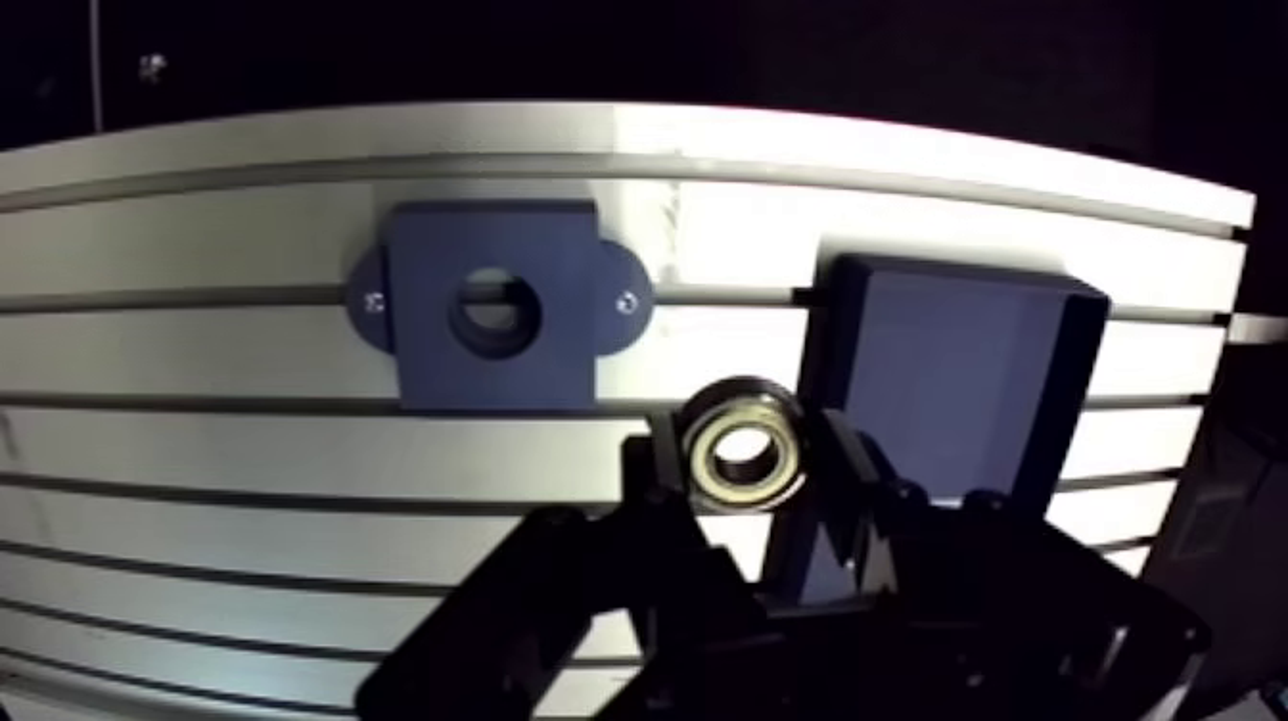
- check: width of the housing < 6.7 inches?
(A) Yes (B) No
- A
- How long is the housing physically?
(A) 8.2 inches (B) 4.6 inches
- B
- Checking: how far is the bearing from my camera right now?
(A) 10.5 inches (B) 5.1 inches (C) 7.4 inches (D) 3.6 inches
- C
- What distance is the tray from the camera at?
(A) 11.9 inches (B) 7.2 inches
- A
